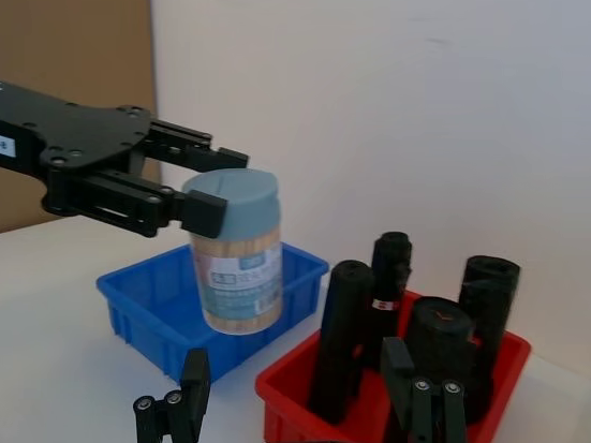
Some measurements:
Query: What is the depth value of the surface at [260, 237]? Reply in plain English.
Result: About 8.1 in.
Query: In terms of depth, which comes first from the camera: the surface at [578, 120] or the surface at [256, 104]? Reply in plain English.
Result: That's the surface at [578, 120].
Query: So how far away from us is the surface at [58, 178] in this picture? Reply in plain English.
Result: Close to 6.8 in.
